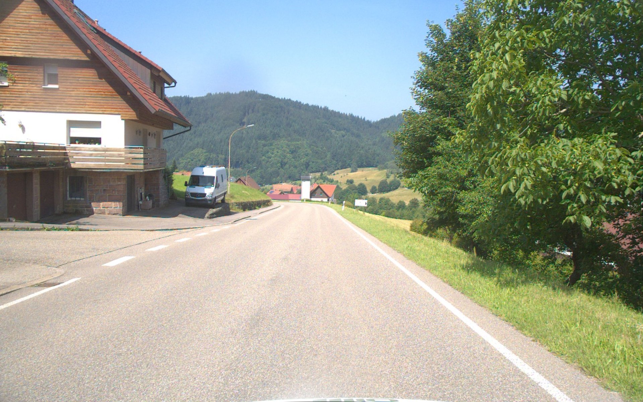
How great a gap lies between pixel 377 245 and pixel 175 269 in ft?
25.2

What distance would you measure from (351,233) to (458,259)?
33.1ft

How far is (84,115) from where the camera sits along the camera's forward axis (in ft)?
90.0

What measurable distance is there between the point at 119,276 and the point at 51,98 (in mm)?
20774

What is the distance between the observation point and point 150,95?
95.2ft

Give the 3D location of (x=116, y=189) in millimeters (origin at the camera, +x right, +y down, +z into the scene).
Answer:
(-10945, -425, 28068)

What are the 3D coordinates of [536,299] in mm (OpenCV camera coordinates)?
(3055, 1423, 7890)

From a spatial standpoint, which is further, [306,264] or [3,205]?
[3,205]

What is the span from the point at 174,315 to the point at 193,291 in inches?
63.9

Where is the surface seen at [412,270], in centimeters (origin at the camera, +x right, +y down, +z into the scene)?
(182, 147, 1153)

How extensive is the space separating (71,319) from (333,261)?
22.6 feet

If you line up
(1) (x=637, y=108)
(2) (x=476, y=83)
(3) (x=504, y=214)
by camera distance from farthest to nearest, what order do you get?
(3) (x=504, y=214) > (1) (x=637, y=108) > (2) (x=476, y=83)

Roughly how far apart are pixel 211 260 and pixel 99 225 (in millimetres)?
11441

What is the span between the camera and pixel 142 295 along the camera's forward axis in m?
8.21

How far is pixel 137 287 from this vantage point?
8.85 meters

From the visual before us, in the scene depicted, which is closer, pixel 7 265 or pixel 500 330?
pixel 500 330

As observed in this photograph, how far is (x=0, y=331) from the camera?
606 cm

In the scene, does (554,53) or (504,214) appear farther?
(504,214)

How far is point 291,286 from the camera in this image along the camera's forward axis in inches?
357

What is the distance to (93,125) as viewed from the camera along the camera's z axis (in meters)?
27.8

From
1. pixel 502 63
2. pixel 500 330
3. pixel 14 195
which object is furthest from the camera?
pixel 14 195

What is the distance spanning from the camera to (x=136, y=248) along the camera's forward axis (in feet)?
48.1

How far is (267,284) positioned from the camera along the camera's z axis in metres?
9.28
